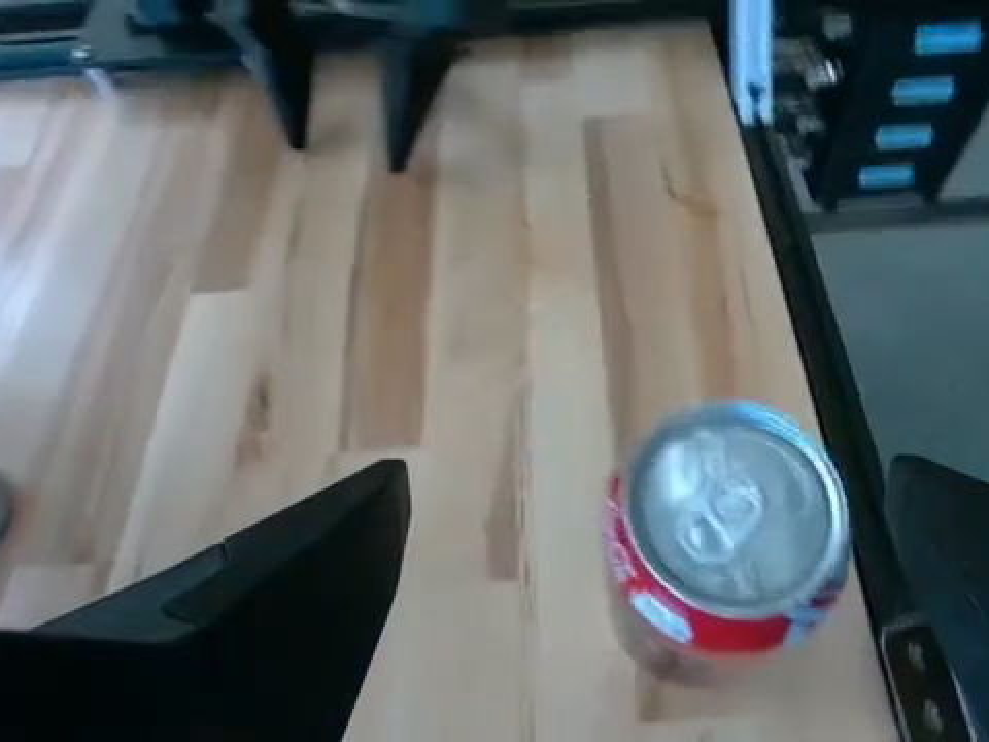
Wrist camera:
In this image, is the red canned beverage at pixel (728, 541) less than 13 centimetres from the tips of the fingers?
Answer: yes
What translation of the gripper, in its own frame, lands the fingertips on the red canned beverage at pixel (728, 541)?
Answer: 3.0 centimetres right, 5.6 centimetres down, 7.0 centimetres forward
